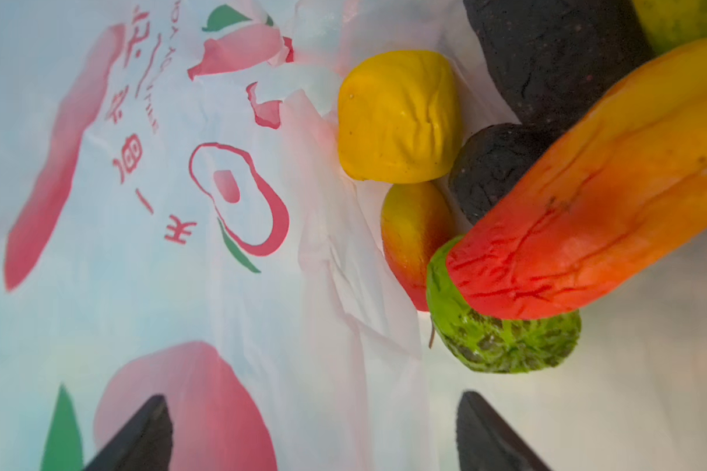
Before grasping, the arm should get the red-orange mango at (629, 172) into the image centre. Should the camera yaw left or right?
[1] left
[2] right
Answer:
2
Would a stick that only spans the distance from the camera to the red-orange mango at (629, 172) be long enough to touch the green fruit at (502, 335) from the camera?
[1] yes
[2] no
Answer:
2
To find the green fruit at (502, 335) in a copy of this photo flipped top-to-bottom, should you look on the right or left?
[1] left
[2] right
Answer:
2
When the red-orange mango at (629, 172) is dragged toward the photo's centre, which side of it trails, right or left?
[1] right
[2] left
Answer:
1
